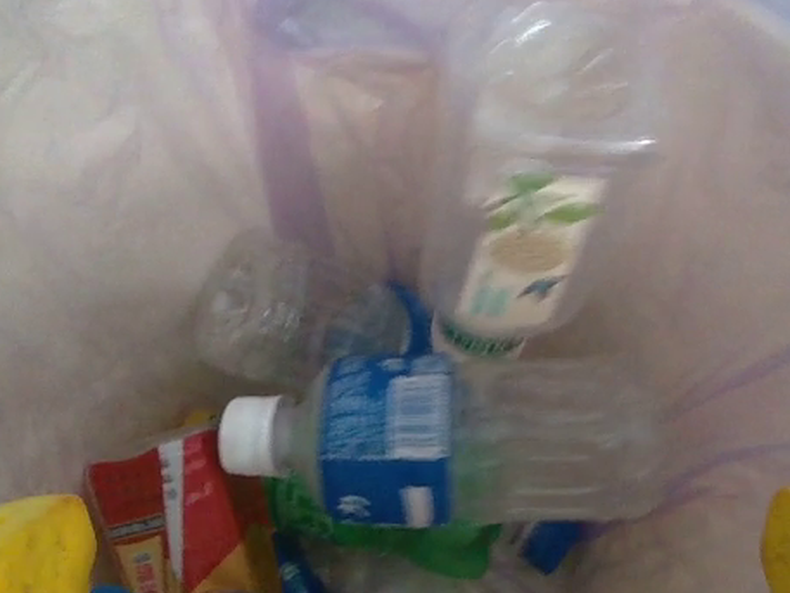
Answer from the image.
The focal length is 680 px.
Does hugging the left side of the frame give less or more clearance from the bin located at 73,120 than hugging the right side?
less
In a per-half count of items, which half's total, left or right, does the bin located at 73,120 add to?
left
